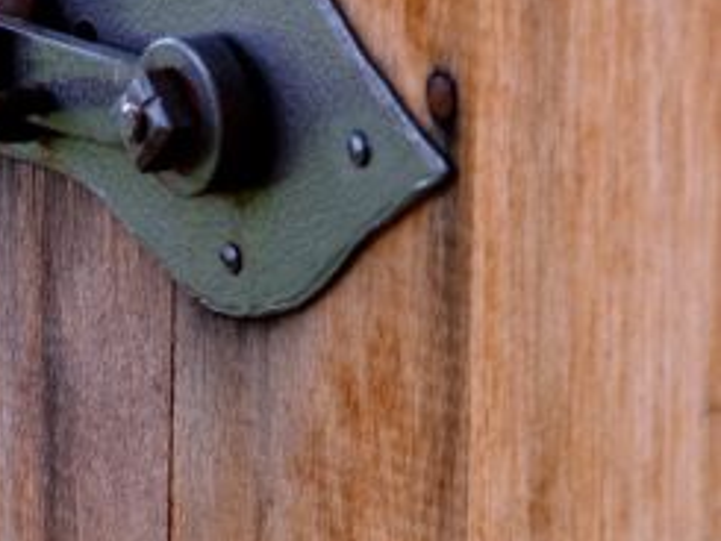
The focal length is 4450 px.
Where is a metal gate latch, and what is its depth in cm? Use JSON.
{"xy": [48, 72], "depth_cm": 94.7}
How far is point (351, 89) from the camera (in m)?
0.88
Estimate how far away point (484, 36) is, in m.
0.85
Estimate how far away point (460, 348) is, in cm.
86.6
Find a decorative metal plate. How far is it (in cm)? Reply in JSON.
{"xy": [295, 69], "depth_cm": 89.6}
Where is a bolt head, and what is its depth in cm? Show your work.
Pixel: (154, 119)
Edge pixels: (154, 72), (154, 169)
Span in pixels = 169 - 72 = 97 px
Physical span ≈ 2.0 cm
Distance from the camera = focal length × physical span / span in pixels = 4450 × 2.0 / 97 = 91.8 cm
